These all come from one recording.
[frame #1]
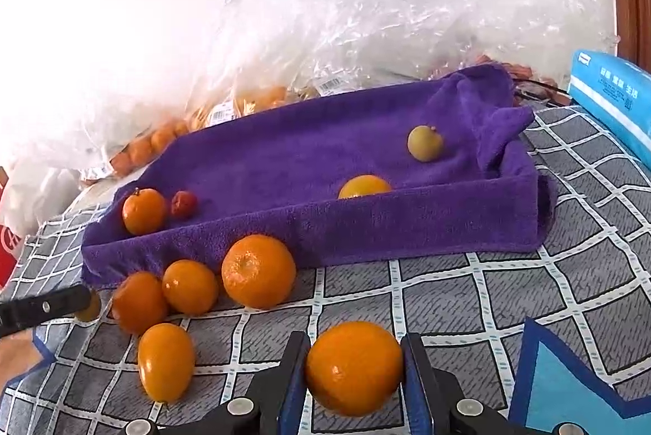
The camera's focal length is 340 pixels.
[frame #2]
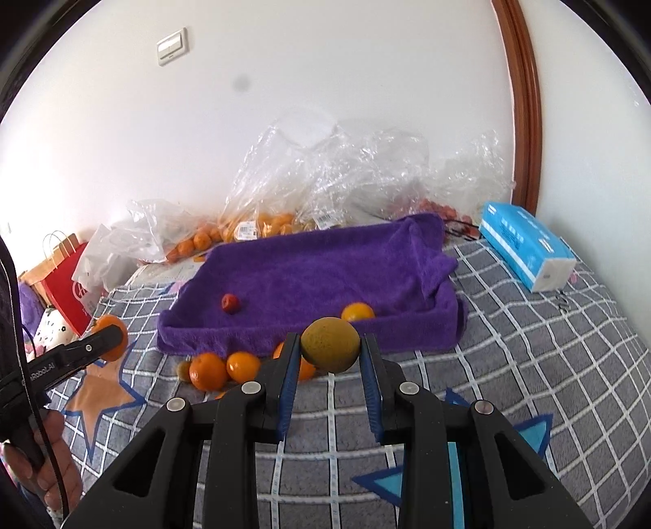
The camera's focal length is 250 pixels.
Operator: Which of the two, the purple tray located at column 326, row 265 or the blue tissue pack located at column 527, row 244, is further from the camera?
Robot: purple tray
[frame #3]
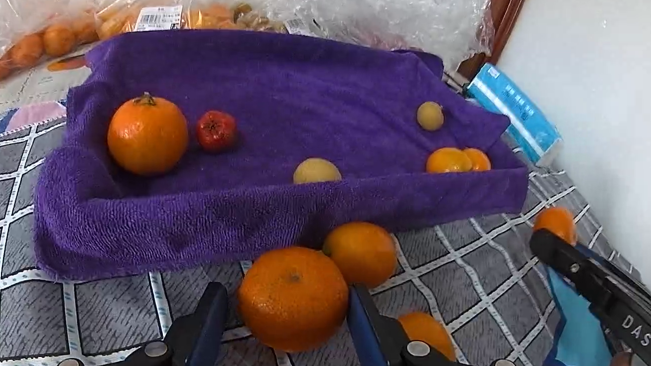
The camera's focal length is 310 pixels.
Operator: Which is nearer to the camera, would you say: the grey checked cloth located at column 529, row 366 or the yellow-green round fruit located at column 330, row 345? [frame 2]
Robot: yellow-green round fruit
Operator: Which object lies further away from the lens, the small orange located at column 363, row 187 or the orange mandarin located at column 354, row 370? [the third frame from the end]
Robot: small orange
